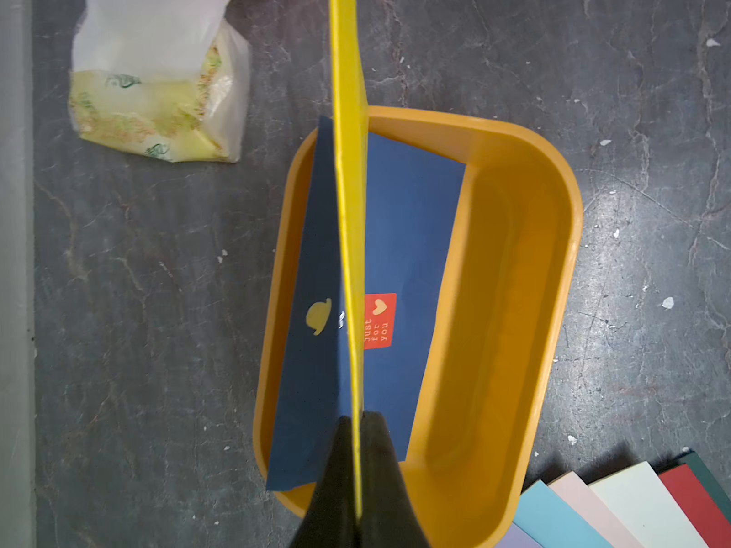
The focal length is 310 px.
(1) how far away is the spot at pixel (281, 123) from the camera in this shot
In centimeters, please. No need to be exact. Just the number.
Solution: 24
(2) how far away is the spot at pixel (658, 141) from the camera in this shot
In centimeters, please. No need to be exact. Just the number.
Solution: 21
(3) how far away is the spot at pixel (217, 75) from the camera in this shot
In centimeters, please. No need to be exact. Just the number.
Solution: 21
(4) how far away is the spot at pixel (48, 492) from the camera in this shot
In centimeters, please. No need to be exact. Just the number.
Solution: 33
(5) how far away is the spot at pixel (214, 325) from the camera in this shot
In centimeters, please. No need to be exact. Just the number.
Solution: 27
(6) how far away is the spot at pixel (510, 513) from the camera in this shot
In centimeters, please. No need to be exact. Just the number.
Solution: 17
